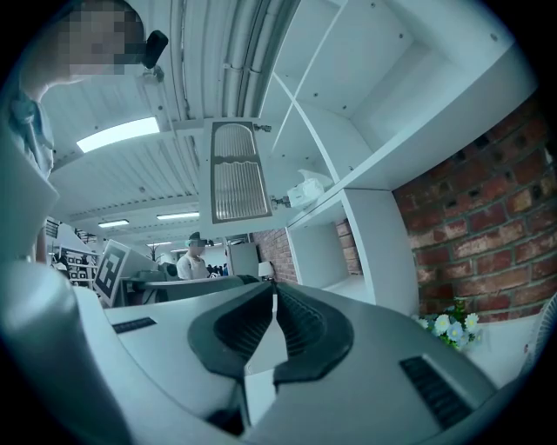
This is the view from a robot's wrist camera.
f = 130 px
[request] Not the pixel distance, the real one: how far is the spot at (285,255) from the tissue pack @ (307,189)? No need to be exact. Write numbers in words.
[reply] One thousand eighty-five millimetres
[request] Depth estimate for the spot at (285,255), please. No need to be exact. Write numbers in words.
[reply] One thousand three hundred thirteen millimetres
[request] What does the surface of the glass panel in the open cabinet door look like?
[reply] It has a ribbed look, with narrow lines running along it.
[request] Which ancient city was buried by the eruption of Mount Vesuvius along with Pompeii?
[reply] Herculaneum was buried in the same eruption in AD 79.
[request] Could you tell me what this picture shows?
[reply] A wide-angle view over a gripper's dark jaws shows a white cabinet with an open glass-panelled door, a brick wall with flowers near it, and people in a large workspace with a ribbed ceiling.
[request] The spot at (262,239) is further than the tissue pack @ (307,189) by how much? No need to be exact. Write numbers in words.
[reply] One thousand eight hundred sixty-six millimetres
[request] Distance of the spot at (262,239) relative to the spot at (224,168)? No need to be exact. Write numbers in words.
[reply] One thousand seven hundred seventy-nine millimetres
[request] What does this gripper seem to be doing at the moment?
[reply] It seems to be pointing towards a white shelving unit with its jaws empty, perhaps about to reach for something there.
